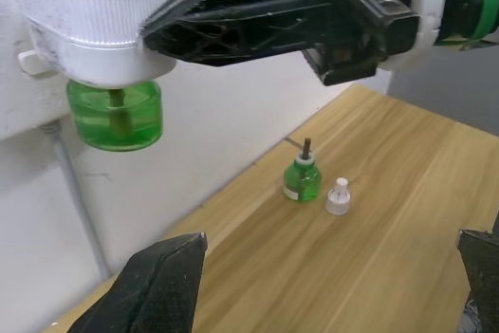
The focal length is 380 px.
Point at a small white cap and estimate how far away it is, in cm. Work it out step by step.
Location: (339, 196)
Edge pixels: (335, 213), (343, 177)
Size in the image = sqrt((343 - 335)**2 + (213 - 177)**2) = 37 px
True size ~ 4.2 cm
Depth = focal length * true size / size in the image = 380 * 4.2 / 37 = 43.1 cm
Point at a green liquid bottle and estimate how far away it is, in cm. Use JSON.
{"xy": [113, 111], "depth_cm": 17.3}
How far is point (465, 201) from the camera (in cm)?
47.1
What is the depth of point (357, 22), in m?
0.136
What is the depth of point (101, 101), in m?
0.168
